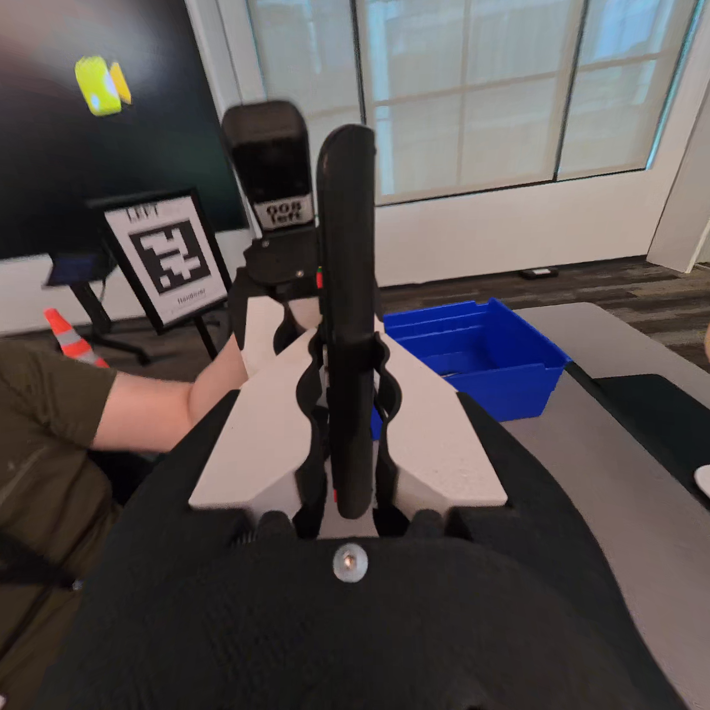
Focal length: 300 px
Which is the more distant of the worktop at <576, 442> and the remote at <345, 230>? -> worktop
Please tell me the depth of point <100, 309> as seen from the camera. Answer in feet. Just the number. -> 5.4
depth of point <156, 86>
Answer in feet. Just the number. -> 3.5
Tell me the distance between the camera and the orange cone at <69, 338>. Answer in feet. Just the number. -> 4.6
